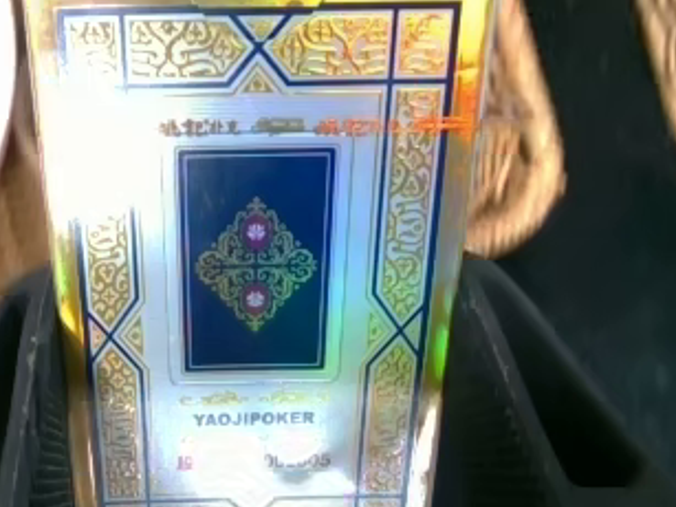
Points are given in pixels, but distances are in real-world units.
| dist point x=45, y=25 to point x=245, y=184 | 3.2 centimeters |
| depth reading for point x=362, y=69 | 9.3 centimeters |
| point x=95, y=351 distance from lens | 9.9 centimeters |
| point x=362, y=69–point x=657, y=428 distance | 24.9 centimeters |
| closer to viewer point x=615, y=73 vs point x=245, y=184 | point x=245, y=184 |
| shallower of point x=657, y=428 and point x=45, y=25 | point x=45, y=25 |
